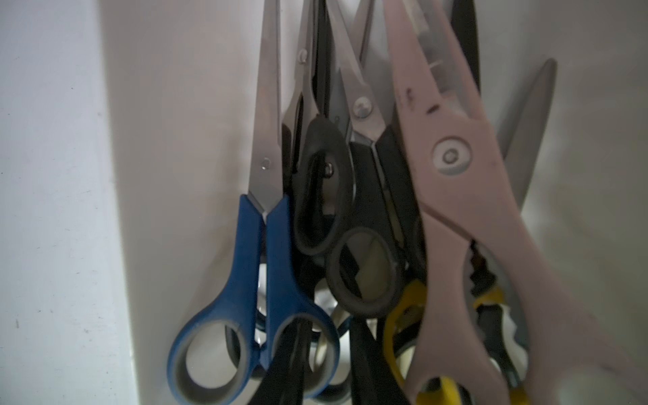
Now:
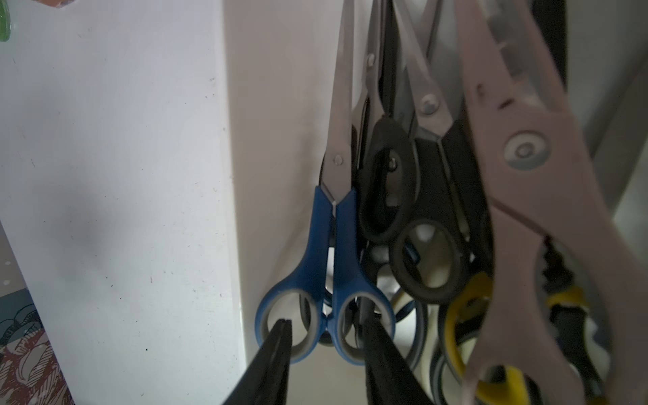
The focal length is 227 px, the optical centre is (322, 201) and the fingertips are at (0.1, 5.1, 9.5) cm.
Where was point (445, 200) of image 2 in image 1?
[381, 208]
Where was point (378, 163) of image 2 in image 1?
[313, 168]
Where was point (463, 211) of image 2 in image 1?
[397, 218]
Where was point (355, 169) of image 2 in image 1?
[288, 174]
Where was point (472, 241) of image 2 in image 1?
[407, 249]
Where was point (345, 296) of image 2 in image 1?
[281, 319]
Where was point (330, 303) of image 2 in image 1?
[264, 329]
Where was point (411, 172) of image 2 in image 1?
[348, 178]
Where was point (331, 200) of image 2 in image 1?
[260, 210]
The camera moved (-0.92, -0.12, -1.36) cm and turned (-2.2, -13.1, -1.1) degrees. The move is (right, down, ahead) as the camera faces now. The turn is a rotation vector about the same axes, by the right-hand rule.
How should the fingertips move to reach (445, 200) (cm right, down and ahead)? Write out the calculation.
Match in image 1: (381, 208)
Lens distortion: small
Corrected for the turn = (381, 208) rotated by (2.2, 13.1, 1.1) degrees = (441, 201)
Disparity in x = 441 - 445 = -4 px, too small to triangulate
Estimated depth ~ 8.8 cm
Right of the camera = (x - centre x) * depth / focal length = (445 - 322) * 8.8 / 227 = 4.8 cm
Down from the camera = (y - centre y) * depth / focal length = (200 - 201) * 8.8 / 227 = 0.0 cm
From the fingertips = (right, down, depth) - fingertips = (4.8, 0.0, 8.8) - (0.1, 5.1, 9.5) = (4.7, -5.1, -0.7) cm
Between the fingers? no
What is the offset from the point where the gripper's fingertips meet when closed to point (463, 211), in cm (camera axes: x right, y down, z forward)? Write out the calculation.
Match in image 1: (397, 218)
Lens distortion: small
Corrected for the turn = (397, 218) rotated by (2.2, 13.1, 1.1) degrees = (460, 213)
Disparity in x = 460 - 463 = -3 px, too small to triangulate
Estimated depth ~ 8.6 cm
Right of the camera = (x - centre x) * depth / focal length = (463 - 322) * 8.6 / 227 = 5.3 cm
Down from the camera = (y - centre y) * depth / focal length = (211 - 201) * 8.6 / 227 = 0.4 cm
From the fingertips = (right, down, depth) - fingertips = (5.3, 0.4, 8.6) - (0.1, 5.1, 9.5) = (5.2, -4.7, -0.9) cm
Between the fingers? no
